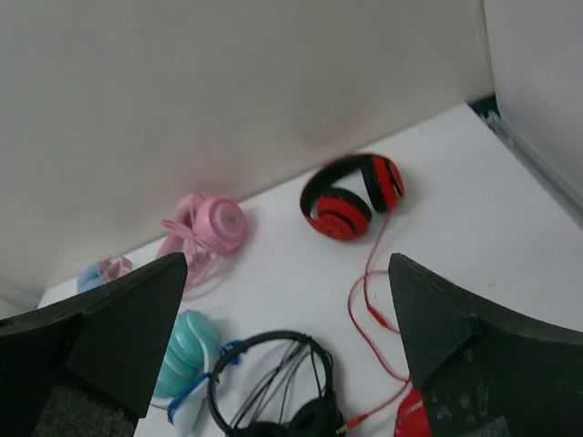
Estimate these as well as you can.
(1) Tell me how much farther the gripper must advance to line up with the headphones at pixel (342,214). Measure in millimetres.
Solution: 263
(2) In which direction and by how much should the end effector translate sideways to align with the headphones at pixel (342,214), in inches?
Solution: 2.7 to the right
